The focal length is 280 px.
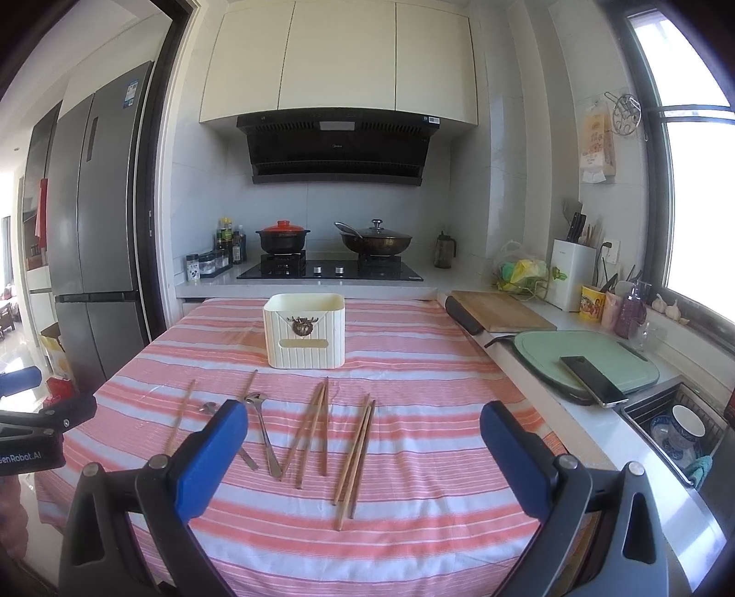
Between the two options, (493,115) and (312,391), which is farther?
(493,115)

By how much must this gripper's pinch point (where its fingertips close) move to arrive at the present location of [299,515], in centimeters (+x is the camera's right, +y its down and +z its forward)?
(-7.2, 18.4, 12.3)

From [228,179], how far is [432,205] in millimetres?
1164

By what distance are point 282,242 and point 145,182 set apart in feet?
2.162

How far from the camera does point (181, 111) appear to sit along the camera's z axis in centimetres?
72.8

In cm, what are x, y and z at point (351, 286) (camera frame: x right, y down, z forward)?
(-3.9, -10.9, 100.0)

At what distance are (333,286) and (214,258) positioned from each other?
1.927 feet

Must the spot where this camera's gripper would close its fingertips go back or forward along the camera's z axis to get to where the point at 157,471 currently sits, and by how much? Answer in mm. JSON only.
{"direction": "back", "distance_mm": 69}

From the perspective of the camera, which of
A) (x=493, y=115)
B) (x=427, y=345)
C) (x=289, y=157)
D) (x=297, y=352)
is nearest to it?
(x=297, y=352)

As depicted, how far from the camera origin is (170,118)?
26.43 inches

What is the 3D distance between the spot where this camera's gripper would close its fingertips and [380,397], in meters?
0.375

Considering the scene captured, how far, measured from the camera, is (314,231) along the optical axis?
1477 millimetres

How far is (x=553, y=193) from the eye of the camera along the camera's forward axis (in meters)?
0.825

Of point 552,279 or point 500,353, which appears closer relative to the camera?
point 500,353

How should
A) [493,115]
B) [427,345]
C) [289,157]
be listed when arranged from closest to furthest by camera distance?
[427,345]
[493,115]
[289,157]

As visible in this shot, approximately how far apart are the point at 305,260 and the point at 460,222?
0.795m

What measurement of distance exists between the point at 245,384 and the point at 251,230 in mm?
1194

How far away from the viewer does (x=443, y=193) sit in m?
1.437

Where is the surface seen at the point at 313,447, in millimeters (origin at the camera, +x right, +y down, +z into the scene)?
(-70, 182, 363)

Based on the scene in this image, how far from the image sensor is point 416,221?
1.484 meters

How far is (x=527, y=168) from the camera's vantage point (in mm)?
939

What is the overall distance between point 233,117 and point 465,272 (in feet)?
4.277

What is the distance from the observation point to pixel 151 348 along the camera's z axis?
1.893 ft

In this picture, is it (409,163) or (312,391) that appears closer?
(312,391)

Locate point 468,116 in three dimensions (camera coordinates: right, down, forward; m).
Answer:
(0.473, -0.899, 0.963)

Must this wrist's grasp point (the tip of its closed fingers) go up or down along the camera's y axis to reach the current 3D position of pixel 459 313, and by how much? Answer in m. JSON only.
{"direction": "up", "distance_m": 0.047}

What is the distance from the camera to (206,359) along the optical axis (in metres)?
0.562
